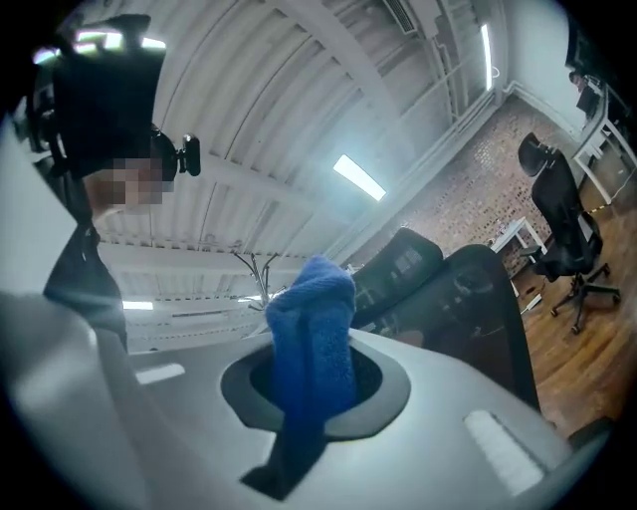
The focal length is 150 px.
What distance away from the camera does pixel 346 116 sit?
147.2 centimetres

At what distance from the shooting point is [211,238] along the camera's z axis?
6.860ft

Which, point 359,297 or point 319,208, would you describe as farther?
point 319,208

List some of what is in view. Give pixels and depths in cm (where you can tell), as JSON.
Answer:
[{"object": "black chair", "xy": [457, 310]}, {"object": "headrest", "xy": [397, 261], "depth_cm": 39.2}, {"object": "person", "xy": [101, 99]}, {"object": "wood floor", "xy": [581, 338]}, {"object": "blue cloth", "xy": [311, 330]}]

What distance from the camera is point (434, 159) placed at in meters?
2.085

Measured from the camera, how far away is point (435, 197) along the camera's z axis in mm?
2262

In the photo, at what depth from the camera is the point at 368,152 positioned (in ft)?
6.734

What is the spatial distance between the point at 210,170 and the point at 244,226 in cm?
113.5

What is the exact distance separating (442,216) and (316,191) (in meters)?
2.258

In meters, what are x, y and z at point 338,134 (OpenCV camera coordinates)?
(0.252, -1.534, 1.664)

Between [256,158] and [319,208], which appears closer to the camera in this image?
[256,158]

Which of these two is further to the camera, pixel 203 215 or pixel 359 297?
pixel 203 215

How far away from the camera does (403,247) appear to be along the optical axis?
0.376 m

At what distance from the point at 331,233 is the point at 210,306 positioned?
3.664 meters

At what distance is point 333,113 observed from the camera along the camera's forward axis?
1.398m

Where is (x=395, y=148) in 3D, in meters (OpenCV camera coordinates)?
(1.320, -1.796, 2.145)

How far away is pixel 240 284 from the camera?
3.452 metres

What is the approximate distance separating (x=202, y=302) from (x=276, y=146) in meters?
3.932
